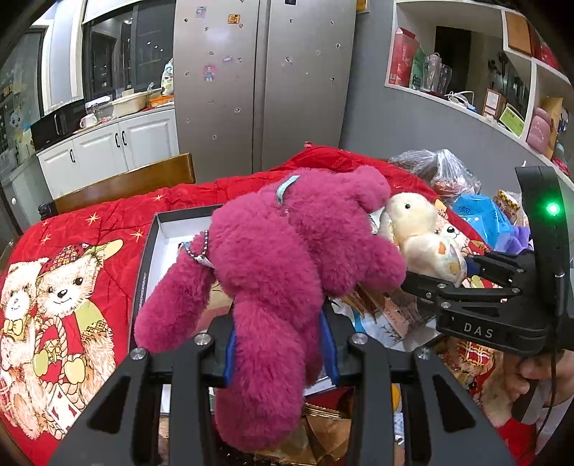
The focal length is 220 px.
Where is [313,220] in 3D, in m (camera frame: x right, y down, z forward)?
(0.014, -0.009, 0.099)

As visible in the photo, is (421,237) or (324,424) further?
(421,237)

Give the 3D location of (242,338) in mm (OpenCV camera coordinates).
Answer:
(-16, 39, 81)

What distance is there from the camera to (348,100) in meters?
1.046

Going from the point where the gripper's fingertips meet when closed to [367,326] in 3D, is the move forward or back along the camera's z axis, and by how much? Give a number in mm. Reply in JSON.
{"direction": "forward", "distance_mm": 49}

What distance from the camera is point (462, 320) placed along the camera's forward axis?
0.296 feet

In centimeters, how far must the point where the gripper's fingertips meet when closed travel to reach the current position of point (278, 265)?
4.5

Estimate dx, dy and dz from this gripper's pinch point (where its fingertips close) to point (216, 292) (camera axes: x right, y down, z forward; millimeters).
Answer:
(-60, 15, 66)

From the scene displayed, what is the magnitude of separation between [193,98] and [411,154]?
0.933 m

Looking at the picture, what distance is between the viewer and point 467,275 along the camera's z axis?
0.151 m

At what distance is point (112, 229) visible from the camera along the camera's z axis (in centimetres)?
25.9

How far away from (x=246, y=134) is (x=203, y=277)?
108.5cm

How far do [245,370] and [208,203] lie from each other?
276mm

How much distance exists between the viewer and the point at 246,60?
756mm

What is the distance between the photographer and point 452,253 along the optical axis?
0.131 m

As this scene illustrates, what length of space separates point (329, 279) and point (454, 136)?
0.829 metres

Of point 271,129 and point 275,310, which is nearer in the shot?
point 275,310

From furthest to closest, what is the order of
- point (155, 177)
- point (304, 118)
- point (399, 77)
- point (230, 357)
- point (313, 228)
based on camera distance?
point (304, 118) → point (399, 77) → point (155, 177) → point (313, 228) → point (230, 357)

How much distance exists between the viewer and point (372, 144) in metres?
0.988

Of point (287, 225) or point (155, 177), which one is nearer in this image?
point (287, 225)

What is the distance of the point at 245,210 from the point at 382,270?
0.257 ft

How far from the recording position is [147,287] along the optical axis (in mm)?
174

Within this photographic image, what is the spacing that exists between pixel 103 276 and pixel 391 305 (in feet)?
1.057

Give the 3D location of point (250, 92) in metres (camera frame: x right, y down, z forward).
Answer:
(-0.148, -0.705, 0.877)

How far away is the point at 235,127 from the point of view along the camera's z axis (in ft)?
3.218

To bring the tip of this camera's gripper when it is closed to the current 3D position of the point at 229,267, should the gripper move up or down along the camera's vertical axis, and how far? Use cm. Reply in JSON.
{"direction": "up", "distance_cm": 2.3}

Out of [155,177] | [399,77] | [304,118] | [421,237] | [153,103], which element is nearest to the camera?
[421,237]
